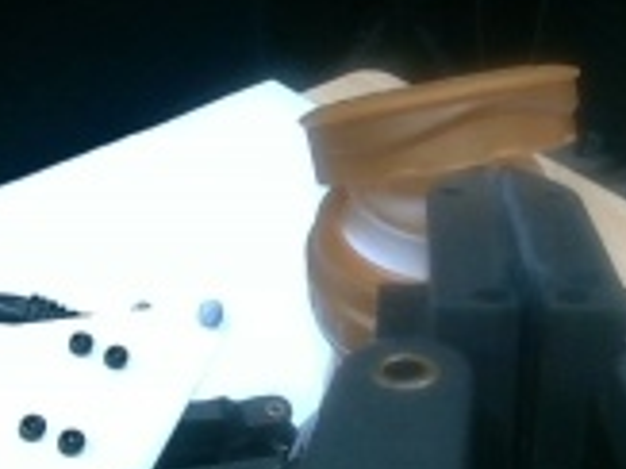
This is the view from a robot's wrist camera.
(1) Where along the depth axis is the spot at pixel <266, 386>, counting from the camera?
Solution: 0.401m
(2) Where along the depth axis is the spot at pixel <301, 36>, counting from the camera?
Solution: 1.471m
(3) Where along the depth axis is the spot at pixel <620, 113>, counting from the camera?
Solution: 1.623m
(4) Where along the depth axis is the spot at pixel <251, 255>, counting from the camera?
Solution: 0.473m
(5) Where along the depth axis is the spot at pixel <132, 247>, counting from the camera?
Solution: 0.482m
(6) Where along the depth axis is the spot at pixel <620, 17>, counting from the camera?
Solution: 1.478m
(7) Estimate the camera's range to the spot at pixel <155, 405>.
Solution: 0.165m
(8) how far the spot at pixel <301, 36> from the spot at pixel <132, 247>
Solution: 1.054m
